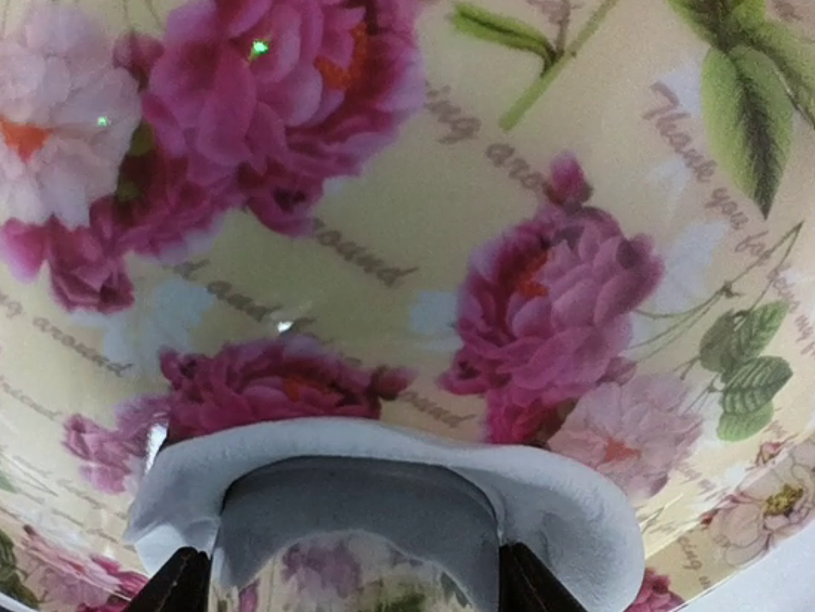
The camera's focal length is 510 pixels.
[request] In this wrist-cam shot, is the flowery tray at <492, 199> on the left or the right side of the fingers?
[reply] right
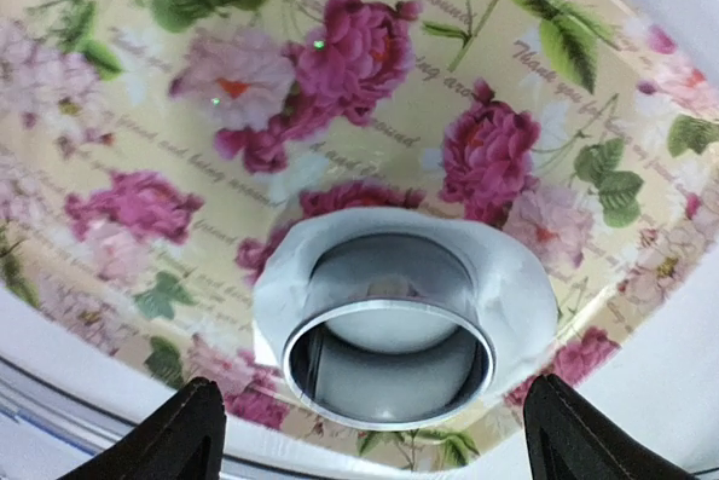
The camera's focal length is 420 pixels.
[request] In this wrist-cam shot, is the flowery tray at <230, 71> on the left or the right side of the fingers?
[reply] left
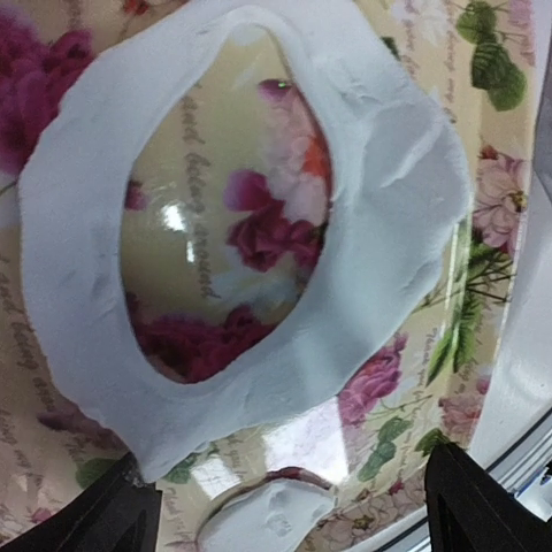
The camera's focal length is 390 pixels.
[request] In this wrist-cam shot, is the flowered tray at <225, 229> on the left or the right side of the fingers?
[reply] left
